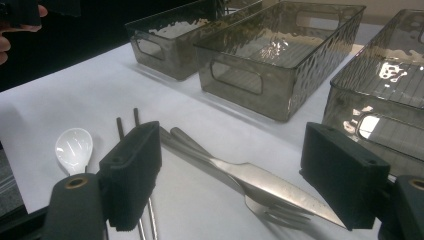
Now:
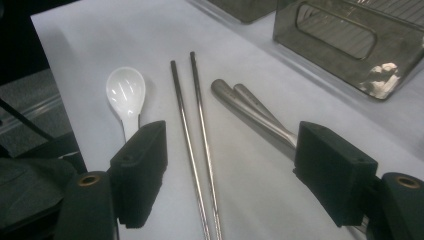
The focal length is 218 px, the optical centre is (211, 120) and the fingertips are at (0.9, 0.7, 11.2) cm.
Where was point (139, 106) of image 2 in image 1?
[86, 159]
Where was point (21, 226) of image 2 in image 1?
out of view
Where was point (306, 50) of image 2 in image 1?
[226, 94]
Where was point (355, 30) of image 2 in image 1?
[249, 74]
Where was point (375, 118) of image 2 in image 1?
[281, 135]
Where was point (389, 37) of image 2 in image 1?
[268, 76]
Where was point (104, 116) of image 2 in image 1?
[53, 174]
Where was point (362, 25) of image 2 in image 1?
[251, 71]
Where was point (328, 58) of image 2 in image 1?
[242, 97]
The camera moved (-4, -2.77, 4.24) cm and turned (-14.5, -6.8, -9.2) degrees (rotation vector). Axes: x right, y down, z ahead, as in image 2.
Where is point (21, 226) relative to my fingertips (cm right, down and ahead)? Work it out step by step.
In image 1: out of view, so can't triangulate
Depth by eye ≈ 16.5 cm
Right of the camera = (x - centre x) × depth / focal length = (21 - 211) × 16.5 / 218 = -14.4 cm
Down from the camera = (y - centre y) × depth / focal length = (226 - 120) × 16.5 / 218 = 8.0 cm
Offset = (right, down, depth) - fingertips = (-14.4, 8.0, 16.5) - (0.9, 0.7, 11.2) = (-15.3, 7.3, 5.3) cm
Between the fingers? no
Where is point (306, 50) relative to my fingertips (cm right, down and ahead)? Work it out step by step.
In image 1: (226, 94)
Lens distortion: small
Without the rotation = (226, 94) rotated by (14.5, 6.8, 9.2) degrees = (263, 39)
Disparity in x = 263 - 306 = -43 px
Pixels from centre = 263 - 211 = 52 px
Depth = (focal length × move right - pixels from centre × move ahead) / disparity = (218 × (-4) - 52 × 4.24) / (-43) = (-872 - 220.48) / (-43) = -1092.48 / (-43) = 25.4 cm
Right of the camera = (x - centre x) × depth / focal length = (306 - 211) × 25.4 / 218 = 11.1 cm
Down from the camera = (y - centre y) × depth / focal length = (50 - 120) × 25.4 / 218 = -8.2 cm
Offset = (right, down, depth) - fingertips = (11.1, -8.2, 25.4) - (0.9, 0.7, 11.2) = (10.2, -8.9, 14.2) cm
Between the fingers? no
